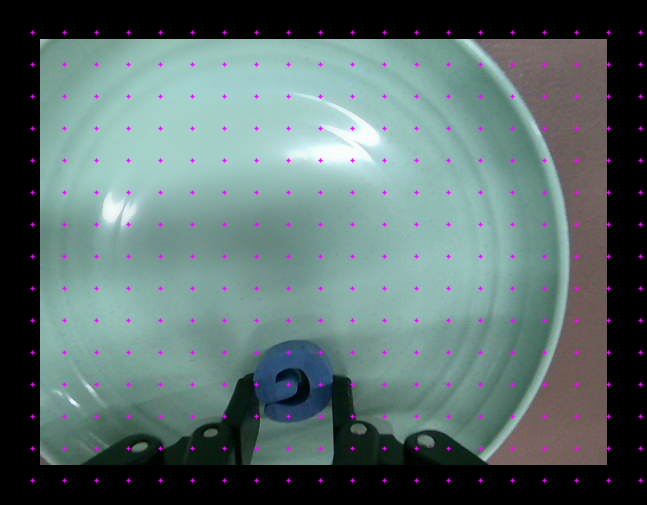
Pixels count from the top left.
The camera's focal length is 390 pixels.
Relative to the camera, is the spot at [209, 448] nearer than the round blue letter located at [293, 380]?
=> yes
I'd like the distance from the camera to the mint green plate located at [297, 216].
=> approx. 14.1 cm
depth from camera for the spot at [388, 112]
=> approx. 13.2 cm
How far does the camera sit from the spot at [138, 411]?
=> approx. 14.9 cm
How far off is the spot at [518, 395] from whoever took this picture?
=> approx. 13.2 cm
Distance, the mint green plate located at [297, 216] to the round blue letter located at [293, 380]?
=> approx. 6.3 cm
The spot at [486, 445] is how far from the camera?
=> approx. 13.5 cm
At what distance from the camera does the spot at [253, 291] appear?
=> approx. 14.6 cm
